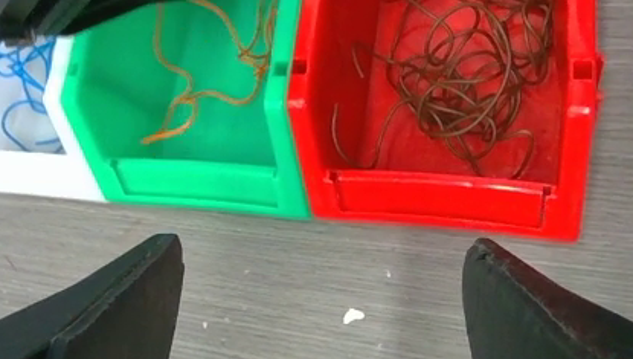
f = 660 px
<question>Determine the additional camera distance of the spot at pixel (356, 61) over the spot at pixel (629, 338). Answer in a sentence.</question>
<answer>The front-to-back separation from the spot at pixel (629, 338) back to the spot at pixel (356, 61) is 9.1 inches.</answer>
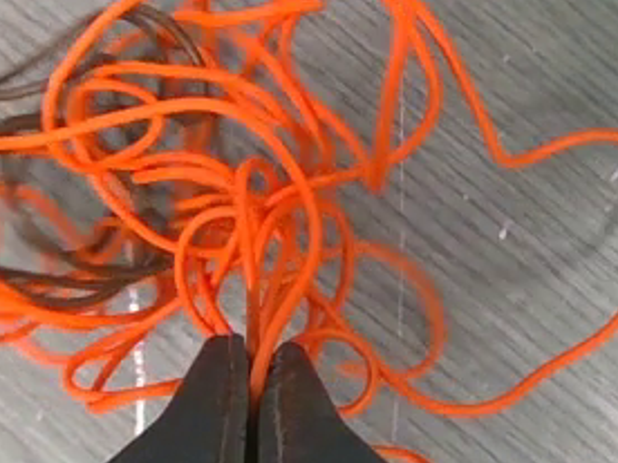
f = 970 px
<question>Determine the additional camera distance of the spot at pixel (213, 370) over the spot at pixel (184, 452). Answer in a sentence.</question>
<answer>The front-to-back separation from the spot at pixel (184, 452) back to the spot at pixel (213, 370) is 1.2 inches.</answer>
